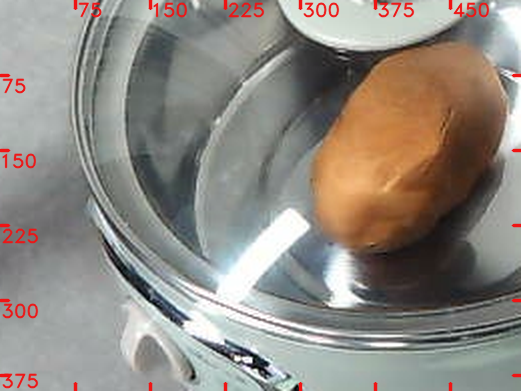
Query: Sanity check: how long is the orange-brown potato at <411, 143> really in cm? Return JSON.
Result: {"answer_cm": 9}
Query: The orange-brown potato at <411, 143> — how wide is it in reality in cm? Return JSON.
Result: {"answer_cm": 6}
